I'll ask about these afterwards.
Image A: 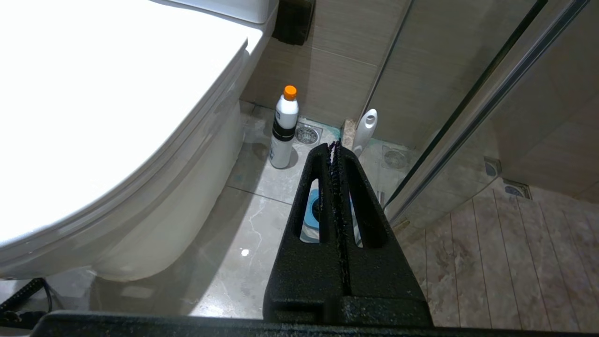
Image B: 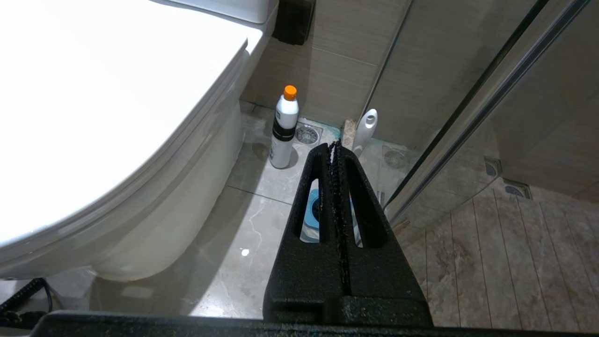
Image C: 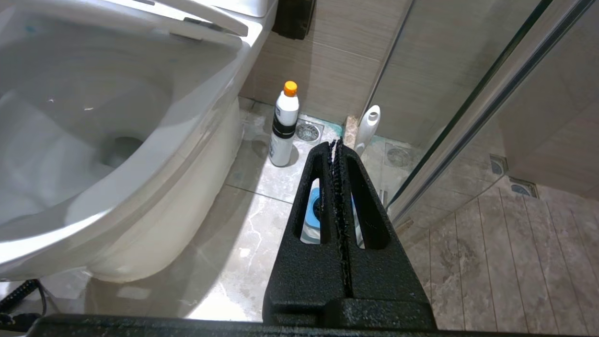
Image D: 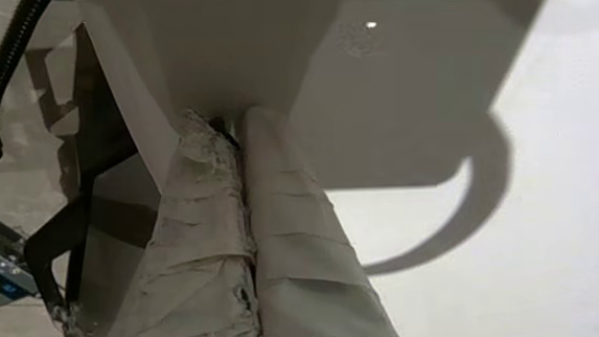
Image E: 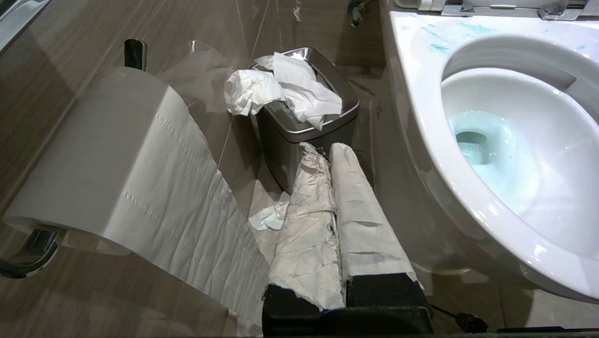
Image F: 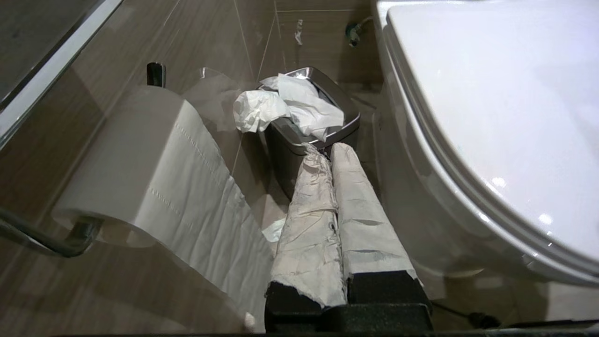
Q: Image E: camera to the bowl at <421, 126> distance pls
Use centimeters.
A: 43.0 cm.
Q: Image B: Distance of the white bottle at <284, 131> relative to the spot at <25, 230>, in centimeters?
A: 59.1 cm.
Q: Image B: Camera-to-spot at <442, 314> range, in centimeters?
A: 74.9 cm.
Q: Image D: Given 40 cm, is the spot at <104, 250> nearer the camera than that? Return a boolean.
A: False
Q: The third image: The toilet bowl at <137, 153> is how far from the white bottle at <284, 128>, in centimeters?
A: 44.6 cm.
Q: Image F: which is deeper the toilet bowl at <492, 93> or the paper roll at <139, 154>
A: The toilet bowl.
